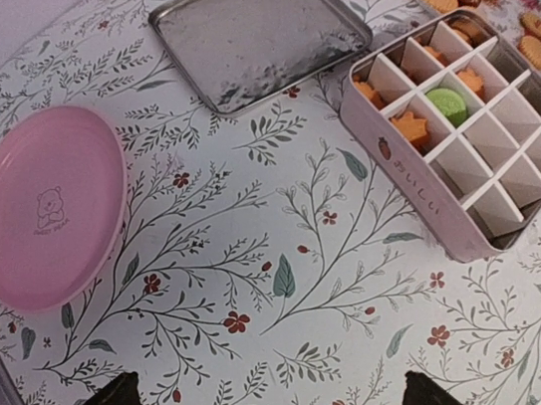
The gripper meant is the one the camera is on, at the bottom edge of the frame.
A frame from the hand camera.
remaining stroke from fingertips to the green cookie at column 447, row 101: 20.1 centimeters
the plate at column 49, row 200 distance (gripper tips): 29.1 centimeters
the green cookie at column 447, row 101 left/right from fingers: Right: 14.5 centimeters
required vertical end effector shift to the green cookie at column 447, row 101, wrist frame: Up: 7.4 centimeters
